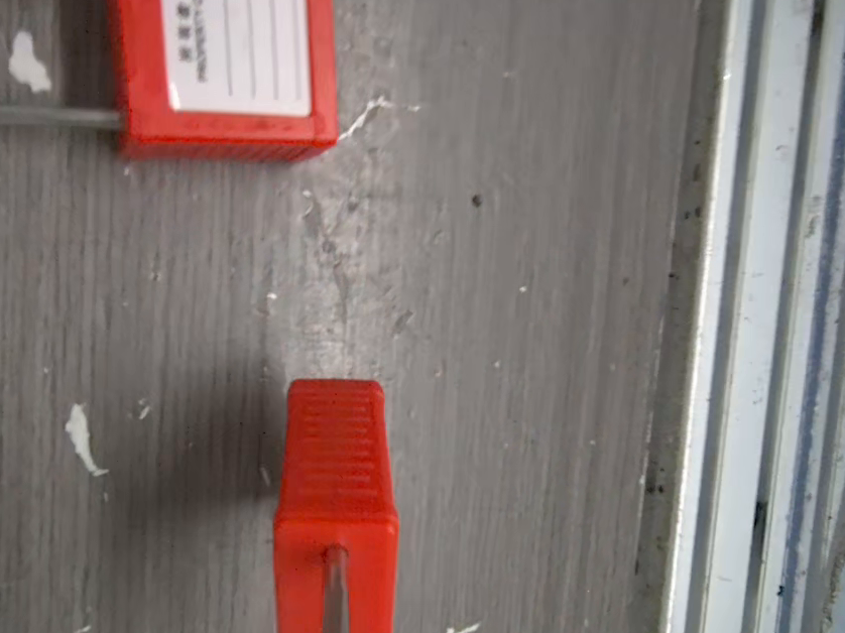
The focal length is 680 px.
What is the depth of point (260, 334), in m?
0.166
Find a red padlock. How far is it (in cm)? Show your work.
Position in the image: (333, 531)
Opposite edges: (273, 535), (398, 535)
Size in the image = 398 − 273 = 125 px
Physical size ≈ 2.0 cm
Distance = focal length × physical size / size in the image = 680 × 2.0 / 125 = 10.9 cm
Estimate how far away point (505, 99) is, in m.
0.188
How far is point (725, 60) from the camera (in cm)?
22.0
